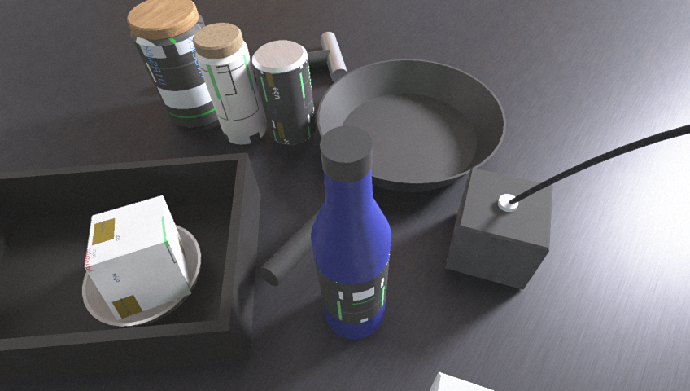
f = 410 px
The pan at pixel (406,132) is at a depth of 56.7 cm.
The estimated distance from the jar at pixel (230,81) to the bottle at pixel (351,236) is 30.0 cm.
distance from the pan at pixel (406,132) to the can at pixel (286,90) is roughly 17.7 cm
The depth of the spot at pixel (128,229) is 36.9 cm.
